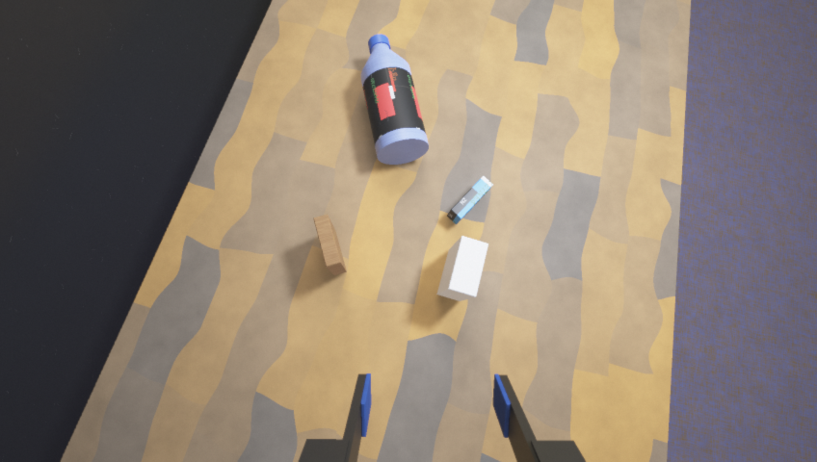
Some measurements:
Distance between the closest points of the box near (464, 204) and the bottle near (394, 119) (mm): 76
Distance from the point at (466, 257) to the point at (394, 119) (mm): 190
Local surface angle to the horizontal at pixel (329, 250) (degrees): 0
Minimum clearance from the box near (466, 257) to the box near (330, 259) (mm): 118
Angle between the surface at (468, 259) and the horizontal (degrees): 0
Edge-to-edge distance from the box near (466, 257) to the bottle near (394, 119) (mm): 132
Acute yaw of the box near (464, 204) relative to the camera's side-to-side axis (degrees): 47
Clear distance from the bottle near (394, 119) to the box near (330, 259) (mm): 105
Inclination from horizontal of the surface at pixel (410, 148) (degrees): 90
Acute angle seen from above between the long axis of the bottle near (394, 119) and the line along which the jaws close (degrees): 78
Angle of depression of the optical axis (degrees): 75
